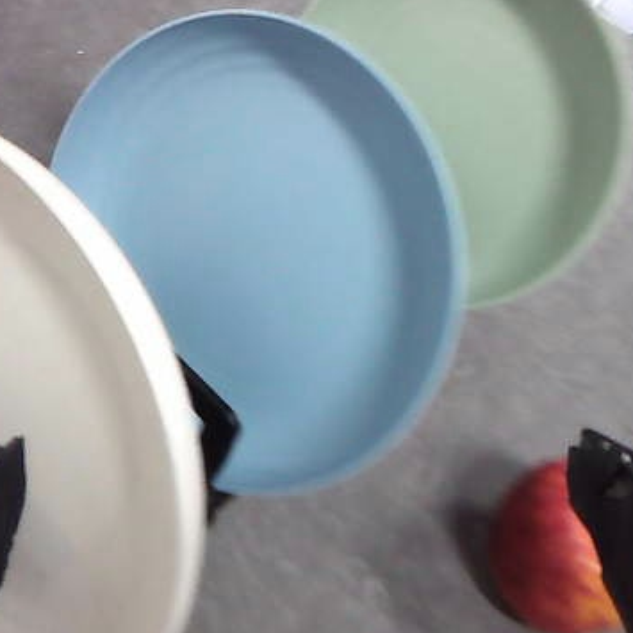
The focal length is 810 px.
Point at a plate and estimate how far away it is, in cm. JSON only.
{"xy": [271, 188], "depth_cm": 35.2}
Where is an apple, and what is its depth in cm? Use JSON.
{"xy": [541, 546], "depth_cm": 34.9}
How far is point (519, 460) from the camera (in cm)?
44.2
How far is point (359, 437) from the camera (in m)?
0.332
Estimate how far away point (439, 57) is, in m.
0.446
